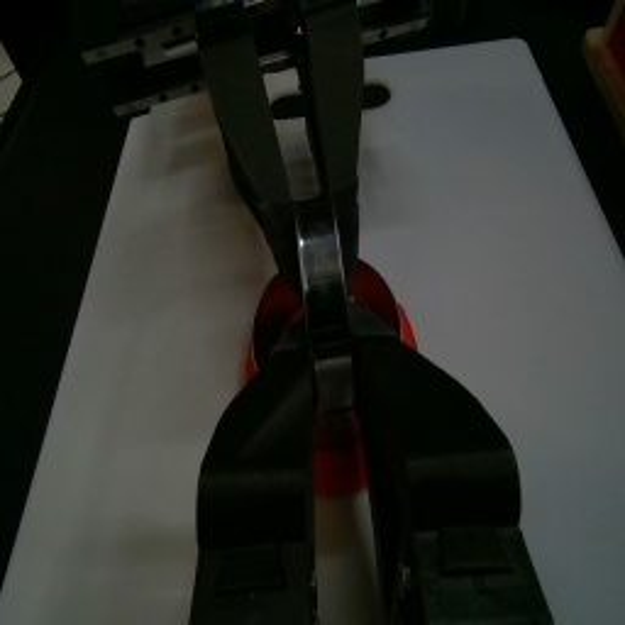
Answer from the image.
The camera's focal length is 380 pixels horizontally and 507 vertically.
Question: Give the 3D distance separating pixel <189, 511> and pixel <323, 96>. I need it in centimeters. Roughly is fine. Format: JSON
Answer: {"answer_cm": 15}

Question: Work out how far pixel <389, 408> is from the camera's viewpoint. I need it in centimeters. Roughly is fine. Format: JSON
Answer: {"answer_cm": 9}

Question: Camera-to-pixel <323, 96> range? I need it in centimeters. Roughly is fine. Format: JSON
Answer: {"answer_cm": 15}

Question: What depth would a depth sensor at the camera report for pixel <472, 531>? I need it in centimeters. Roughly is fine. Format: JSON
Answer: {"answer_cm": 7}

Question: Which object lies further away from the lens, pixel <189, 511> or pixel <235, 460>? Format: JSON
Answer: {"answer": "pixel <189, 511>"}

Question: Along the viewing direction, how far away is pixel <289, 467>? I need it in centimeters. Roughly is fine. Format: JSON
Answer: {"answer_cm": 7}

Question: Range to pixel <296, 579>? I need it in centimeters. Roughly is fine. Format: JSON
Answer: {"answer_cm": 7}

